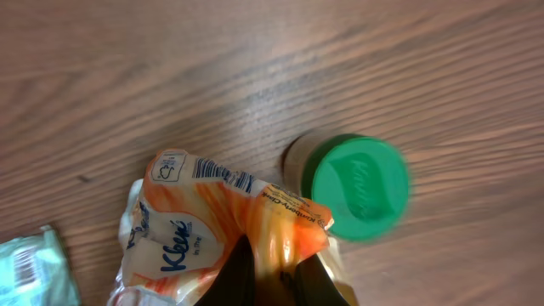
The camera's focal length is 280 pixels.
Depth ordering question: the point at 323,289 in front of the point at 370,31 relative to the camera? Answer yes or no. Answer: yes
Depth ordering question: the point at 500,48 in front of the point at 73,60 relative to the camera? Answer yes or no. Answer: no
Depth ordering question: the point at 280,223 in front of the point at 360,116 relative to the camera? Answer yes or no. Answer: yes
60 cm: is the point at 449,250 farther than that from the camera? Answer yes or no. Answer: no
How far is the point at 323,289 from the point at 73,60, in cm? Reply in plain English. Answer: Roughly 24.5 cm in a straight line.
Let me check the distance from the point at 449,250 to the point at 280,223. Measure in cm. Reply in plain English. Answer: Roughly 28.3 cm in a straight line.
